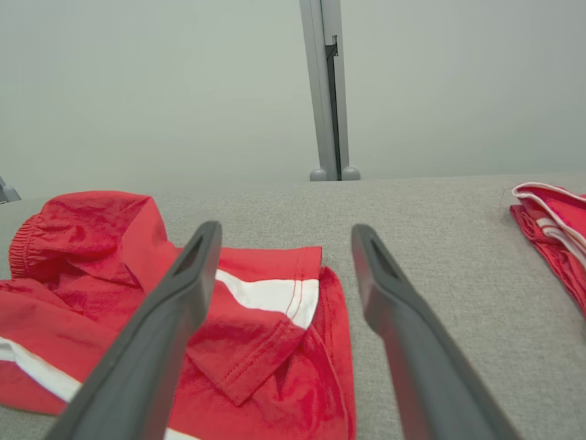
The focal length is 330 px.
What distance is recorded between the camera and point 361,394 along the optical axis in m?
0.191

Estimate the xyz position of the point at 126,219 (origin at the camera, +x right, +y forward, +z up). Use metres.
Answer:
(-0.138, 0.271, 0.001)

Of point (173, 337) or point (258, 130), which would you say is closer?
point (173, 337)

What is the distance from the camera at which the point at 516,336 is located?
0.206 metres

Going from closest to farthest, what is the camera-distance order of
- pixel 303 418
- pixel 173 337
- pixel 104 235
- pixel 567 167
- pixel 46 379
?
1. pixel 173 337
2. pixel 303 418
3. pixel 46 379
4. pixel 104 235
5. pixel 567 167

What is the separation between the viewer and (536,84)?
21.24 inches

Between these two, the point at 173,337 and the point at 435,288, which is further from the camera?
the point at 435,288

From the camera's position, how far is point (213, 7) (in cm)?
57.9

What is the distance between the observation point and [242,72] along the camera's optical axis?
2.083ft

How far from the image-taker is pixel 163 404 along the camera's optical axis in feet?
0.210

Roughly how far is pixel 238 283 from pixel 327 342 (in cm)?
7.1

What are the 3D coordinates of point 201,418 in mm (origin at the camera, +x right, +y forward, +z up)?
(-51, 184, -111)

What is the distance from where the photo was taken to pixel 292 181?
749 millimetres

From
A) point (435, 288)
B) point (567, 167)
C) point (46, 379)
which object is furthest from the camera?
point (567, 167)

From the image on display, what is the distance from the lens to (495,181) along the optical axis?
1.223 feet

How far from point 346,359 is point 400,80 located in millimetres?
532

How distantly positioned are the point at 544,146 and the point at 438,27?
0.294 m

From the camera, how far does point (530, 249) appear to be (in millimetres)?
266

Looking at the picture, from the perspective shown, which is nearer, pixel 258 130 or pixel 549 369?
pixel 549 369

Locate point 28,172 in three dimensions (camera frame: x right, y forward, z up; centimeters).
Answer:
(-76.8, 92.7, 13.8)

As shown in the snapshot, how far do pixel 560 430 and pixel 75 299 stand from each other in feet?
1.089

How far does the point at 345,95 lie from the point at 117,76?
1.607 feet

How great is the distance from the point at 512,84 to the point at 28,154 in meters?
1.155
